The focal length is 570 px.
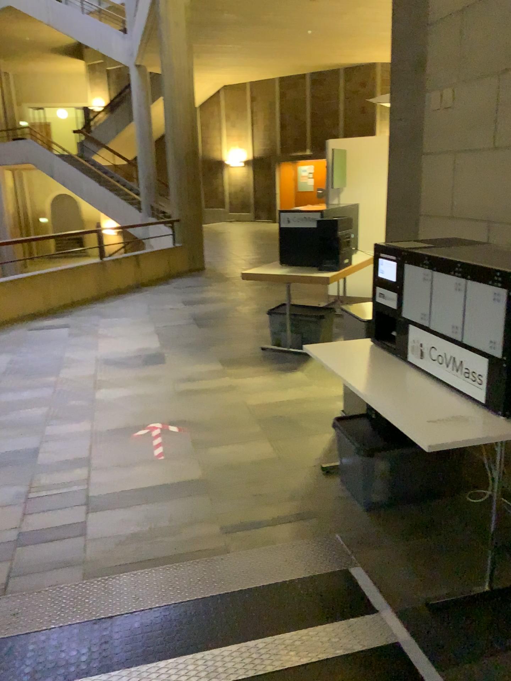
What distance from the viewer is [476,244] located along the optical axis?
3346mm

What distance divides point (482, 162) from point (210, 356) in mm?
2678

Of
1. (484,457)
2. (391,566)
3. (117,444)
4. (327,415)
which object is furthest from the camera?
(327,415)

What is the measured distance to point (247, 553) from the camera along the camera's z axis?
241cm

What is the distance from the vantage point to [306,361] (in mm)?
4750

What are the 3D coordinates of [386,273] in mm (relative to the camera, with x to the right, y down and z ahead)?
(626, -281, 2695)

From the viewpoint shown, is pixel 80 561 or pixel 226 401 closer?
pixel 80 561

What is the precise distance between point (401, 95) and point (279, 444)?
242 centimetres

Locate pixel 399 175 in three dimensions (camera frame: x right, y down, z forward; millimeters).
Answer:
(989, -1075, 3867)

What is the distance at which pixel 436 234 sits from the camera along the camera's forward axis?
377 cm

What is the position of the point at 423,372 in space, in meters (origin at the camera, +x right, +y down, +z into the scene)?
(0.72, 0.17, 2.42)

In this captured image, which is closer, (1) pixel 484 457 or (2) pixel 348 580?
(2) pixel 348 580

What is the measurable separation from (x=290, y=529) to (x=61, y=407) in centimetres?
216

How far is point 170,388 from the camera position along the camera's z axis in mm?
4309

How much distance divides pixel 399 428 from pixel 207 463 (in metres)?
1.53

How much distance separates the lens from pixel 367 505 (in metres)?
2.73

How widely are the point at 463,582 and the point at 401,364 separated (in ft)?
3.00

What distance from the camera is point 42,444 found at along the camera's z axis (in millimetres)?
3488

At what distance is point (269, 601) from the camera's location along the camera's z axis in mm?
2104

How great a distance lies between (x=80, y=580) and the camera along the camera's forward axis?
2275 mm

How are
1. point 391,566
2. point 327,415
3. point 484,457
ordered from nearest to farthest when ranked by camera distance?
point 391,566
point 484,457
point 327,415

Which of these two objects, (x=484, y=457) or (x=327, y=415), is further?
(x=327, y=415)

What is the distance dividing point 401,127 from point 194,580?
307cm
